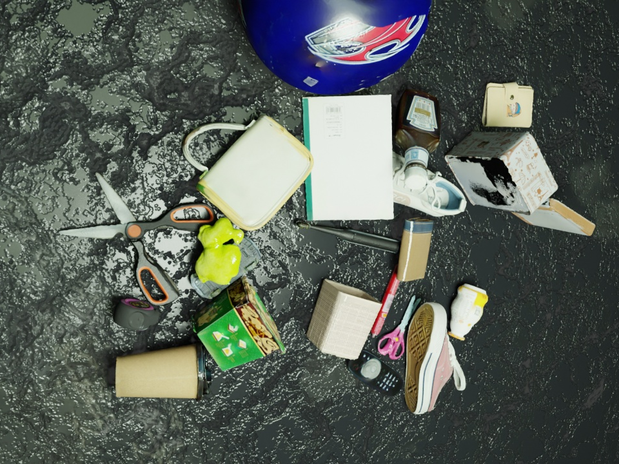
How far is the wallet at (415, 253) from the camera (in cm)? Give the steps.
Endpoints: (420, 218), (408, 281)
Actual size ≈ 12.0 cm
Apparent size = sqrt((420 - 408)^2 + (281 - 218)^2) = 64 px
Focal length ≈ 590 px
Distance = focal length * actual size / apparent size = 590 * 12.0 / 64 = 110.6 cm
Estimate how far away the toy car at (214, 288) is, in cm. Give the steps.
Endpoints: (195, 290), (258, 248)
Actual size ≈ 12.2 cm
Apparent size = sqrt((258 - 195)^2 + (290 - 248)^2) = 76 px
Distance = focal length * actual size / apparent size = 590 * 12.2 / 76 = 94.7 cm
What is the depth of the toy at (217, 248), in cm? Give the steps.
Endpoints: (222, 217), (222, 285)
Actual size ≈ 10.5 cm
Apparent size = 285 - 217 = 68 px
Distance = focal length * actual size / apparent size = 590 * 10.5 / 68 = 91.1 cm
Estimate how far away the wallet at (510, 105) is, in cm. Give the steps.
Endpoints: (483, 105), (532, 105)
Actual size ≈ 9.7 cm
Apparent size = 532 - 483 = 49 px
Distance = focal length * actual size / apparent size = 590 * 9.7 / 49 = 116.8 cm
